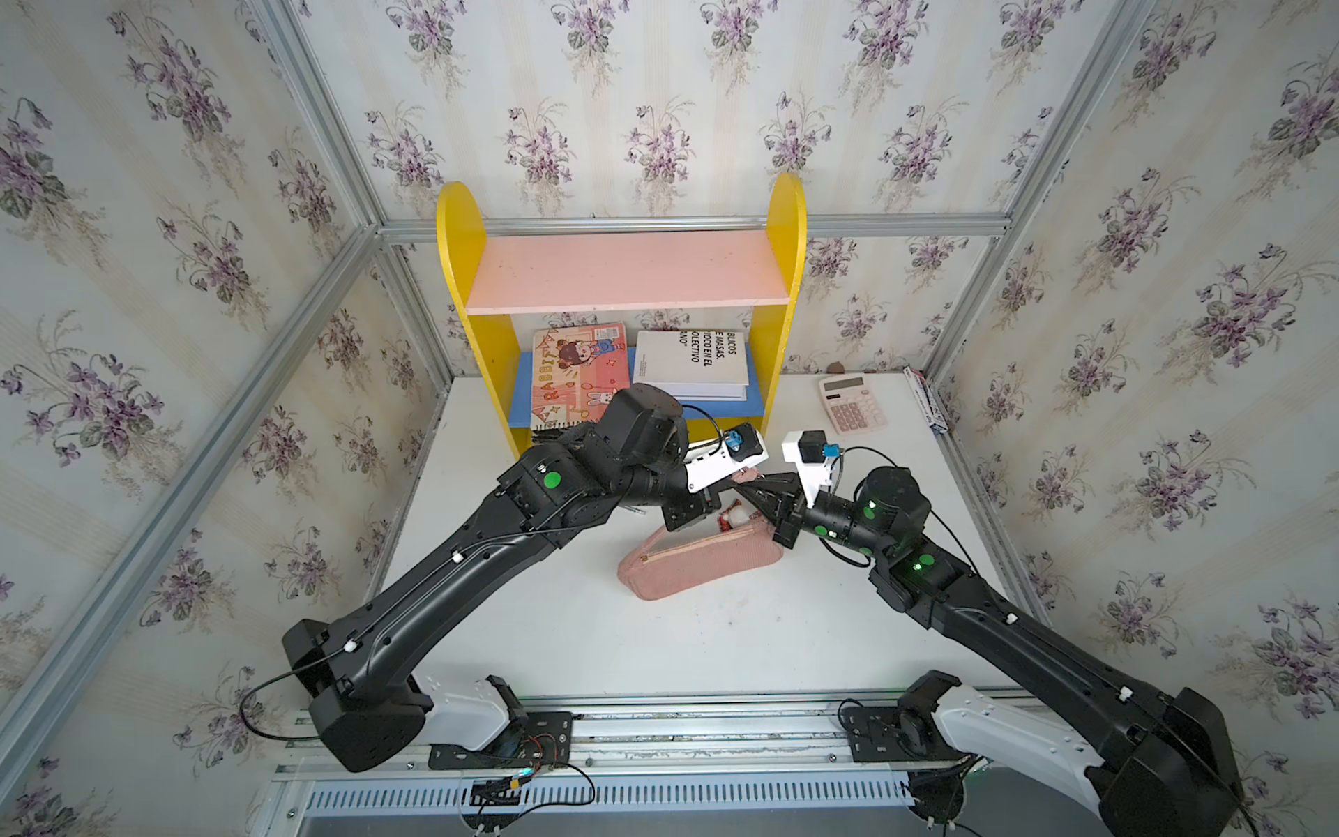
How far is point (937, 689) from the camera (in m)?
0.657
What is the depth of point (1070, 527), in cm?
87.7
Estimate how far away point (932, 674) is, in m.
0.699
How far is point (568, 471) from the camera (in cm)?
44.3
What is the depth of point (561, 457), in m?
0.455
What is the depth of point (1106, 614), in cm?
80.2
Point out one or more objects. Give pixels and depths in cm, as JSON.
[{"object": "blue white slim box", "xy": [925, 393], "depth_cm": 120.0}]
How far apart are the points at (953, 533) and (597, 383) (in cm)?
66.8
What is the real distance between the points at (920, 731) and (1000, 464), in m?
0.619
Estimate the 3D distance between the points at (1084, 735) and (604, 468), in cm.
48.5
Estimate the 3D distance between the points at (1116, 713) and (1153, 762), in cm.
4.0
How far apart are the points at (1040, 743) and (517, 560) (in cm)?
55.6
